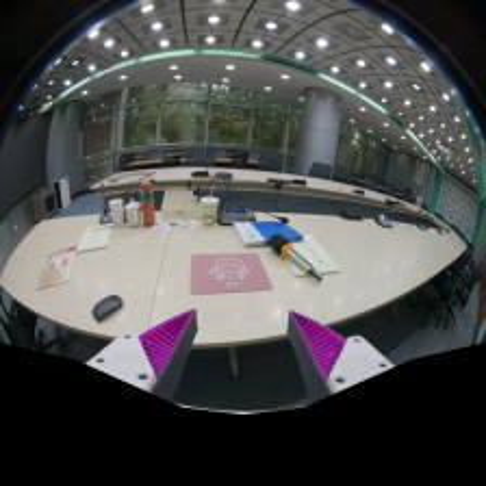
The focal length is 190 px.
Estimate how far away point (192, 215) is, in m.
1.002
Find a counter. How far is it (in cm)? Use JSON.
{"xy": [185, 244], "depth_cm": 77.4}
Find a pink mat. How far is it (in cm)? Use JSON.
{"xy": [228, 272], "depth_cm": 64.5}
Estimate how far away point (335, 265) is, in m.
0.719
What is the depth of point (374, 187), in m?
3.345
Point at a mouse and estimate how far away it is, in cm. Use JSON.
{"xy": [107, 307], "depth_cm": 40.0}
